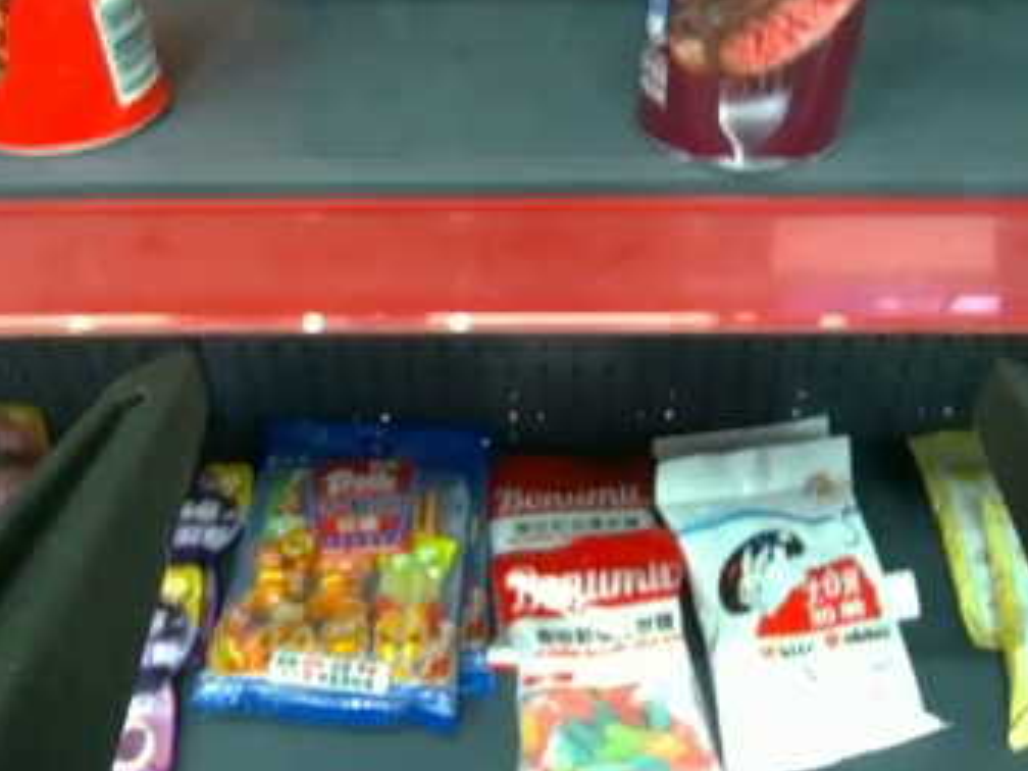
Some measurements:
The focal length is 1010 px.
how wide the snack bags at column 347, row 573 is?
Something like 165 mm.
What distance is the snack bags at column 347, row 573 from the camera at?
The depth is 664 mm.
